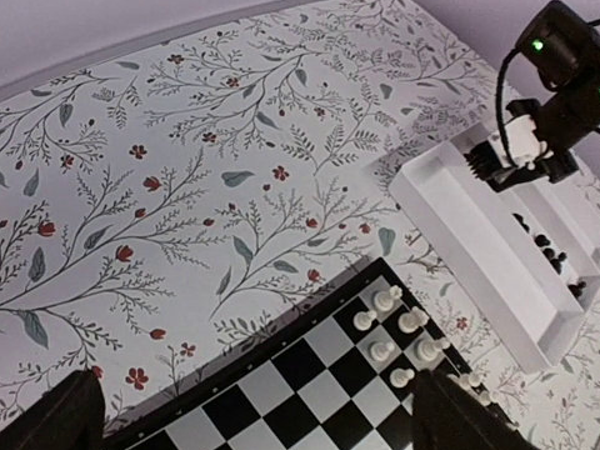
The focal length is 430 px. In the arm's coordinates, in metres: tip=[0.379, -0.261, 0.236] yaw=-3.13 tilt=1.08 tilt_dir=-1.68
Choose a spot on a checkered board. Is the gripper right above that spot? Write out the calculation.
Checkered board: pixel (304, 410)
Where the gripper would land: (192, 427)
Offset right in the picture ~ 0.082 m
Offset up in the picture ~ 0.014 m
Picture right, in the arm's axes = (cos(yaw), sin(yaw)) = (cos(-3.13), sin(-3.13)) = (-1.000, -0.012)
Picture up, in the arm's axes = (-sin(yaw), cos(yaw)) = (0.012, -1.000)
Move = offset right * picture right + offset up * picture up = 0.082 * (-1.000, -0.012) + 0.014 * (0.012, -1.000) = (-0.082, -0.015) m
Goal = tip + move = (0.379, -0.261) + (-0.082, -0.015) = (0.297, -0.276) m
Distance to move = sqrt((-0.082)**2 + (-0.015)**2) = 0.083 m
Lined up (within 0.02 m)? 0.083 >= 0.02, so no
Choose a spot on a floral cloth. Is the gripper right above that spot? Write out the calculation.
Floral cloth: pixel (124, 220)
Where the gripper would land: (192, 427)
Offset right in the picture ~ -0.069 m
Offset up in the picture ~ 0.170 m
Picture right, in the arm's axes = (cos(yaw), sin(yaw)) = (cos(-3.13), sin(-3.13)) = (-1.000, -0.012)
Picture up, in the arm's axes = (-sin(yaw), cos(yaw)) = (0.012, -1.000)
Move = offset right * picture right + offset up * picture up = -0.069 * (-1.000, -0.012) + 0.170 * (0.012, -1.000) = (0.071, -0.169) m
Goal = tip + move = (0.379, -0.261) + (0.071, -0.169) = (0.450, -0.430) m
Distance to move = sqrt(0.071**2 + (-0.169)**2) = 0.183 m
Lined up (within 0.02 m)? 0.183 >= 0.02, so no
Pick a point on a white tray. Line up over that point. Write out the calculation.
White tray: pixel (468, 223)
Where the gripper would land: (192, 427)
Offset right in the picture ~ 0.292 m
Offset up in the picture ~ 0.203 m
Picture right, in the arm's axes = (cos(yaw), sin(yaw)) = (cos(-3.13), sin(-3.13)) = (-1.000, -0.012)
Picture up, in the arm's axes = (-sin(yaw), cos(yaw)) = (0.012, -1.000)
Move = offset right * picture right + offset up * picture up = 0.292 * (-1.000, -0.012) + 0.203 * (0.012, -1.000) = (-0.290, -0.207) m
Goal = tip + move = (0.379, -0.261) + (-0.290, -0.207) = (0.089, -0.468) m
Distance to move = sqrt((-0.290)**2 + (-0.207)**2) = 0.356 m
Lined up already (within 0.02 m)? 0.356 >= 0.02, so no
